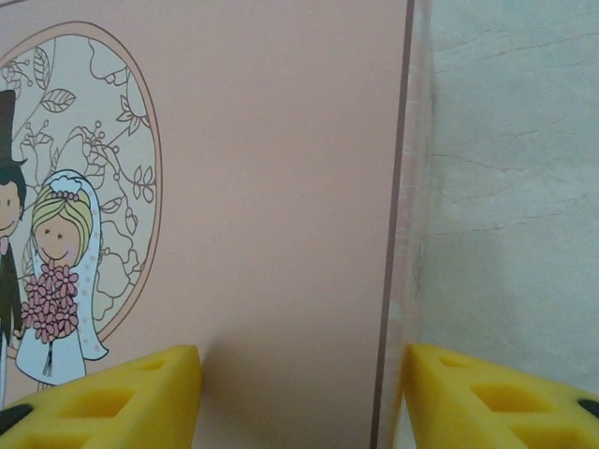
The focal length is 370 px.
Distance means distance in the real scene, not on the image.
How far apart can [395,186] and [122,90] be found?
3.53 inches

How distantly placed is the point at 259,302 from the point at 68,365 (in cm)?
7.3

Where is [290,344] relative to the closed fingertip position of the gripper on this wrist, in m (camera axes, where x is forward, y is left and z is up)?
(-0.003, 0.003, 0.006)

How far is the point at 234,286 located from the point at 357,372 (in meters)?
0.037

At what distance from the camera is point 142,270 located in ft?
0.353

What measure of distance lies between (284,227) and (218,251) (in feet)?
0.066

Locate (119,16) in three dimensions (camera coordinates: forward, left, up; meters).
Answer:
(0.117, 0.056, 0.067)

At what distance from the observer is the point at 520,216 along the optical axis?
143mm

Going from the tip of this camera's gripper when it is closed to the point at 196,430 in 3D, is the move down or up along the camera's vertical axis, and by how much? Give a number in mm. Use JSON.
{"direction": "down", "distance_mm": 20}

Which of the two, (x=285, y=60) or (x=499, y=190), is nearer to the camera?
(x=285, y=60)

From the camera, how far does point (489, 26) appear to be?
152 mm

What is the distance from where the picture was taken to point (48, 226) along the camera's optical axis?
0.406 ft

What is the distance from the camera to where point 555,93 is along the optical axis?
0.141 meters

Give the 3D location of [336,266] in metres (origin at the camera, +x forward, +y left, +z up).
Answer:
(0.086, -0.010, -0.009)

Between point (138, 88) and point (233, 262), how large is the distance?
0.062 m

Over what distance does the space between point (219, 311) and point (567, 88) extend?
0.496 ft

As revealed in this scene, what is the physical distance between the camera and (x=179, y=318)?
10.2cm

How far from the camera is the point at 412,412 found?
87 millimetres

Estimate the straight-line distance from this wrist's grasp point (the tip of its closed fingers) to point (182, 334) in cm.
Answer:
3.4

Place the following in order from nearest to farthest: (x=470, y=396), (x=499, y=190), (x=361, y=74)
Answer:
(x=470, y=396), (x=361, y=74), (x=499, y=190)

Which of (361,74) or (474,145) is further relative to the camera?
(474,145)

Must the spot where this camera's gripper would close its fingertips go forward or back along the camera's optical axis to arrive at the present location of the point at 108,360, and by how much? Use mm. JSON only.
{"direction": "forward", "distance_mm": 18}

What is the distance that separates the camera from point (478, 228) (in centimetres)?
14.8

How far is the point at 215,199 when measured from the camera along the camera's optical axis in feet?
0.327

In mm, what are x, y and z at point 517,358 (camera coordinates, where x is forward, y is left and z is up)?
(140, -86, -51)

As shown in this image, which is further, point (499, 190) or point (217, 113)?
point (499, 190)

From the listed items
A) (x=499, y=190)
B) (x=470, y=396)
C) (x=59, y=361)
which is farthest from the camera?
(x=499, y=190)
